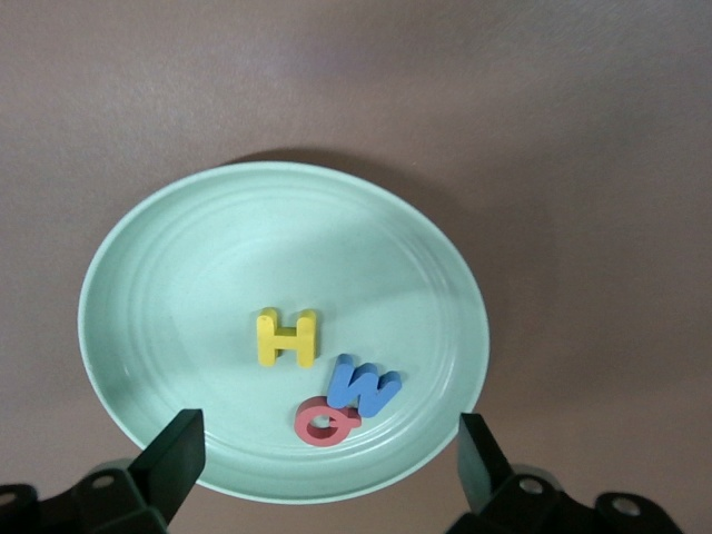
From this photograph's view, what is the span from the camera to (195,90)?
0.186 m

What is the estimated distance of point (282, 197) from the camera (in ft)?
0.646

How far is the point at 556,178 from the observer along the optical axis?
0.669 feet

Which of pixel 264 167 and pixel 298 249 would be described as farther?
pixel 298 249

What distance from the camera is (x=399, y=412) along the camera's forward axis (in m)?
0.250

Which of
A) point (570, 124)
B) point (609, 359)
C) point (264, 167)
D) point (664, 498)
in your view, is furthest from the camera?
point (664, 498)

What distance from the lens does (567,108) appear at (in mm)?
191

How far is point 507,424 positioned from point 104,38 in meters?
0.290

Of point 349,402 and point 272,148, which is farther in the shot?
point 349,402

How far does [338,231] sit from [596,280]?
5.47 inches

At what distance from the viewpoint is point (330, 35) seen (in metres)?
0.178

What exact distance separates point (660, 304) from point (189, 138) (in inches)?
10.09

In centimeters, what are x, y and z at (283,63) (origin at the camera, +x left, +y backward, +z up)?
(3.2, -18.2, 8.8)

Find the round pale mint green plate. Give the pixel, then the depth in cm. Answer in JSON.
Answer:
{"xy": [167, 278], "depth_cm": 21.5}

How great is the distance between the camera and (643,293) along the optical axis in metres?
0.230

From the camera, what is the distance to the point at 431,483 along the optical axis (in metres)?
0.287

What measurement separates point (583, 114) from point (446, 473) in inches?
8.96

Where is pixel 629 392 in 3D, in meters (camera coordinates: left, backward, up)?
(-0.163, -0.258, -0.073)
